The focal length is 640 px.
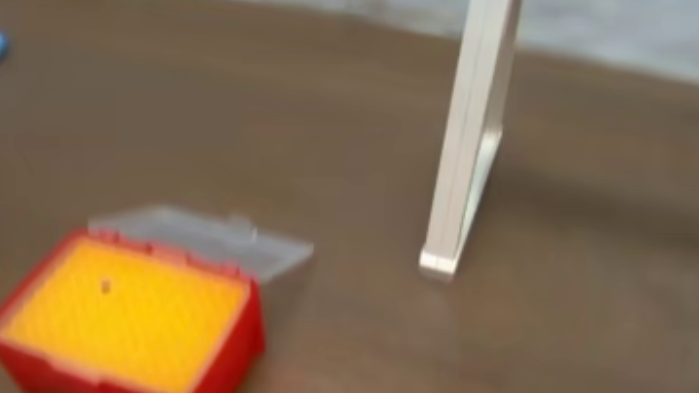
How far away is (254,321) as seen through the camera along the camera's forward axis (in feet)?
1.184

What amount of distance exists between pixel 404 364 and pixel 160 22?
491mm

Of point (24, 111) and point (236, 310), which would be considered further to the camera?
point (24, 111)

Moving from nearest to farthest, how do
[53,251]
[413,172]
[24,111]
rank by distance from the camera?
[53,251], [413,172], [24,111]

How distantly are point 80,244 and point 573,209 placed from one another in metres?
0.349

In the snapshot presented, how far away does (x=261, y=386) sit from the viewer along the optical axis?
14.61 inches

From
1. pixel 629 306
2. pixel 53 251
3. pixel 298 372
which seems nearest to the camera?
pixel 298 372

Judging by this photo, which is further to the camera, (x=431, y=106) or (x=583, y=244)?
(x=431, y=106)

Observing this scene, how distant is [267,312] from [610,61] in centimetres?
44.7

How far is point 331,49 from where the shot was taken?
0.662 metres

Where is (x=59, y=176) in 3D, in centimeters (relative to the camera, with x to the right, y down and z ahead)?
(-23.1, -1.6, 51.4)

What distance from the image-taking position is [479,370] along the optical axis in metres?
0.380

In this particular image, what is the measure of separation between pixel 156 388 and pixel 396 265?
0.634ft

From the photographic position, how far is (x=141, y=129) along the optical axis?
562 millimetres

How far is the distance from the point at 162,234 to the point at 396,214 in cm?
17.2

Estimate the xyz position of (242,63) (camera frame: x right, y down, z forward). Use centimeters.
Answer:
(-10.5, -12.9, 64.2)

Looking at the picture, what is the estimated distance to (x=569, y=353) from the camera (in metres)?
0.389

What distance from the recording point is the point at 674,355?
0.388m

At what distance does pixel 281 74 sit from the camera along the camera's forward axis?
627mm

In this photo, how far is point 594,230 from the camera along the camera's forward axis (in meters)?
0.471

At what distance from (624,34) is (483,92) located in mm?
338

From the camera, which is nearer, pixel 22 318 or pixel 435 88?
pixel 22 318

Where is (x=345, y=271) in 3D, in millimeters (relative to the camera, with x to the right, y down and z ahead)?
(-2, 52, 439)
